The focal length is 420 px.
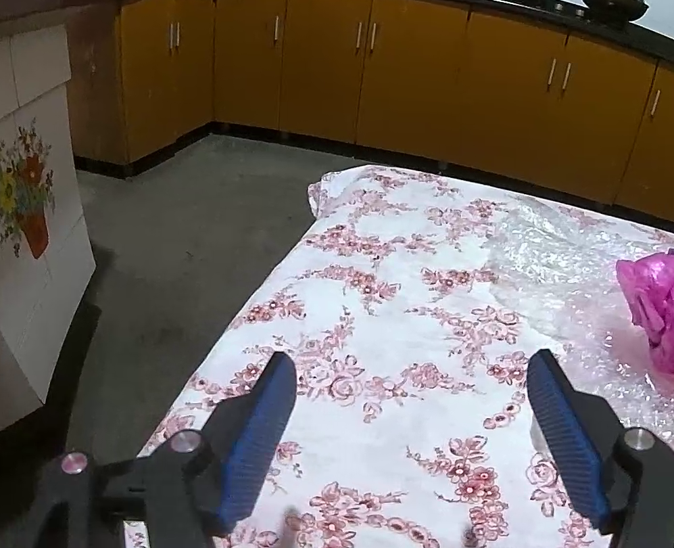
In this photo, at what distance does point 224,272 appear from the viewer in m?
1.109

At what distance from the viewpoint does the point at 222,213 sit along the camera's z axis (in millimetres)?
1353

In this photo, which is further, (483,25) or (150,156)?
(150,156)

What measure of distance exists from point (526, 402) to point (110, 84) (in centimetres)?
167.8

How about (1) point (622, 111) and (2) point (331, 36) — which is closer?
(1) point (622, 111)

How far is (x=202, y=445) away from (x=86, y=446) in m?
0.815

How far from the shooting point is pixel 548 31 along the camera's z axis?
117.6 cm

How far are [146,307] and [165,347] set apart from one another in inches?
6.20

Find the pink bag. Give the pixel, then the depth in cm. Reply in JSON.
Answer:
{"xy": [672, 322], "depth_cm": 16.6}

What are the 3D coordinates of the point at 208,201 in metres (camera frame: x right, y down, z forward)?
(-0.463, -0.248, 1.418)

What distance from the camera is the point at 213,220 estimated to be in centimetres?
131.8

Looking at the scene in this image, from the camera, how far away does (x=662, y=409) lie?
0.179 meters

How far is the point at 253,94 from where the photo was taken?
1749 millimetres

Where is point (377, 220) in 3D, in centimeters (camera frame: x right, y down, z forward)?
(3.5, -4.7, 36.5)

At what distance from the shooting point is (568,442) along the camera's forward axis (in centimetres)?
7.2

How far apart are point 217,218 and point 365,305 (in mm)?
1150

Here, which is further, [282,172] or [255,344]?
[282,172]

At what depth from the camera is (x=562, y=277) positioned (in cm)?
28.5
